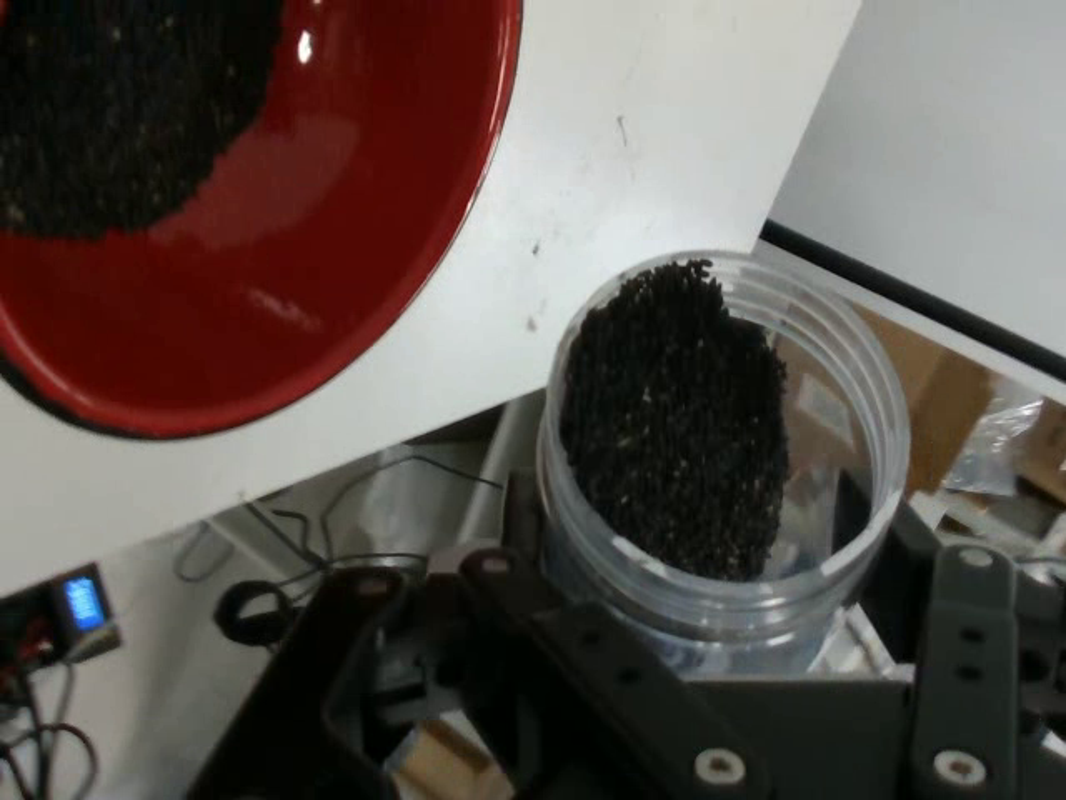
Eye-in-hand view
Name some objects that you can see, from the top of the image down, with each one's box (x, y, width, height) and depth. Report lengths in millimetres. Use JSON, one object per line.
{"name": "red bowl", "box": [0, 0, 521, 438], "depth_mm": 281}
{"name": "black rice", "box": [0, 0, 281, 238], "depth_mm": 239}
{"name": "black rice", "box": [561, 260, 227, 320], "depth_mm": 188}
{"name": "black power supply", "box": [0, 563, 122, 114], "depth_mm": 679}

